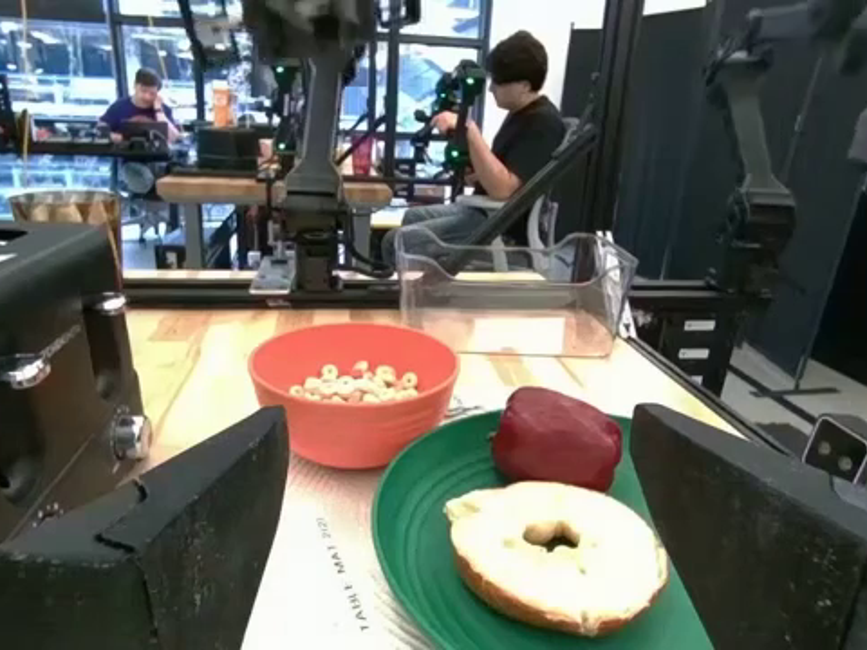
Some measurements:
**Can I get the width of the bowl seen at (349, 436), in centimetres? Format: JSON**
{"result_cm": 12.5}

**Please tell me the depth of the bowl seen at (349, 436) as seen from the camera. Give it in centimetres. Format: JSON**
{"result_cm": 36.7}

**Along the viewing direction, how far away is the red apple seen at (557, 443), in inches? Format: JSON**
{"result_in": 13.8}

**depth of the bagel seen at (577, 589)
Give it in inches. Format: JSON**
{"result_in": 10.7}

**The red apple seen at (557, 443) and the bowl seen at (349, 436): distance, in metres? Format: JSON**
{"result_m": 0.127}

